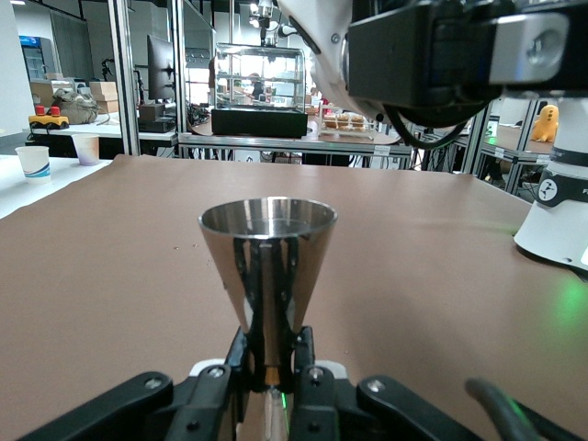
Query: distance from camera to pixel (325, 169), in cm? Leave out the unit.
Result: 119.0
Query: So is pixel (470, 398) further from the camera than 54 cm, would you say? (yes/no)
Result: No
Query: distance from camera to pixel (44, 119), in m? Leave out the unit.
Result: 1.665
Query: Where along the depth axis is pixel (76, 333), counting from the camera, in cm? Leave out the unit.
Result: 37.1
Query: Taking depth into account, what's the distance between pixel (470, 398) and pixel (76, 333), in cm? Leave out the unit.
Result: 39.7
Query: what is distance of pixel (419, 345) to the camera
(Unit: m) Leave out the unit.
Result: 0.388
